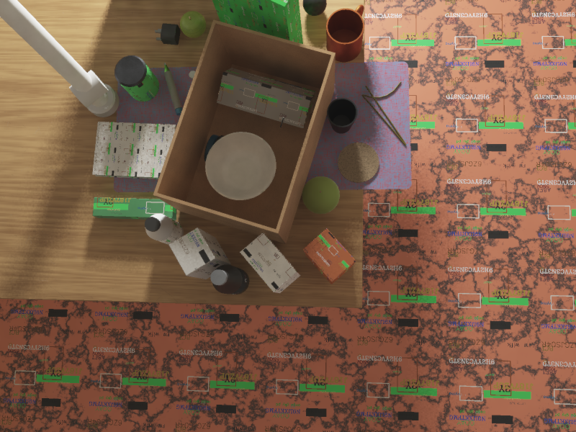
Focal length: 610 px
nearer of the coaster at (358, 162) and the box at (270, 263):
The box.
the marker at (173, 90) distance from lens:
1.4 metres.
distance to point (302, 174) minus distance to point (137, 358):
-0.9 metres.
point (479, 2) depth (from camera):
2.2 metres.
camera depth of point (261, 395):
2.1 metres.
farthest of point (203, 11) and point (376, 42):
Point (376, 42).
